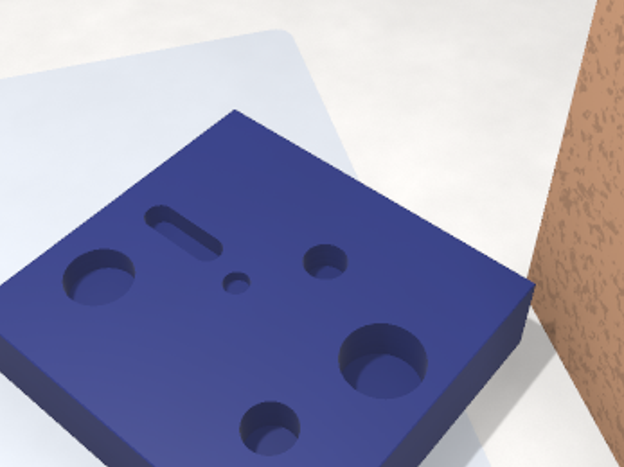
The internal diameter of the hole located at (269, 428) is 2.2 centimeters.
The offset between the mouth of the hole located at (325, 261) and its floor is 1.5 centimeters.
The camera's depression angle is 49°.
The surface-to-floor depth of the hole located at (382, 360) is 2.1 centimeters.
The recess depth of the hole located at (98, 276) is 1.3 centimeters.
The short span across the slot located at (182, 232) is 1.3 centimeters.
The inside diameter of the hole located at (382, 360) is 3.5 centimeters.
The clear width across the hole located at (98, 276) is 3.0 centimeters.
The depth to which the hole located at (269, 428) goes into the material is 1.8 centimeters.
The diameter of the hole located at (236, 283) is 1.2 centimeters.
